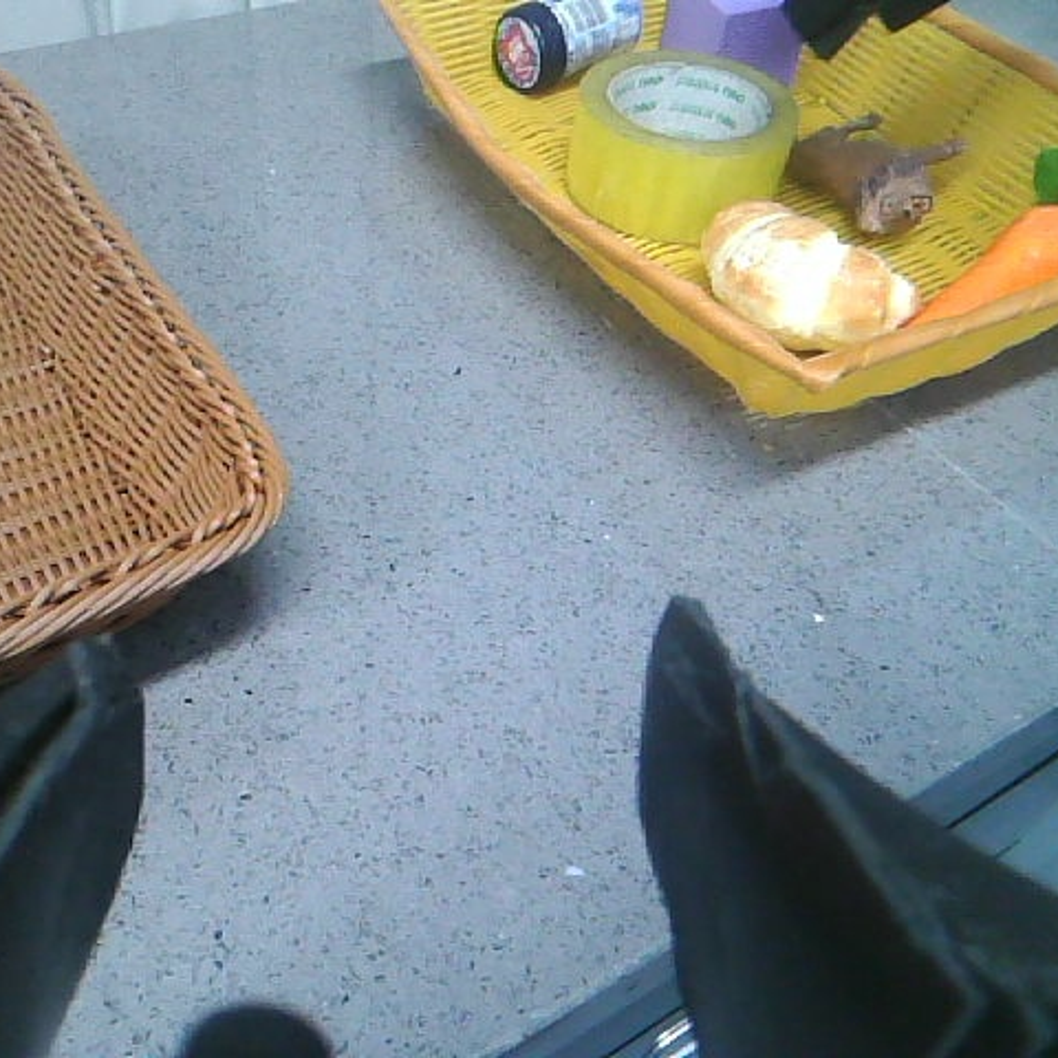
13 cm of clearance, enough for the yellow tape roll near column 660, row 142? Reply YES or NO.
YES

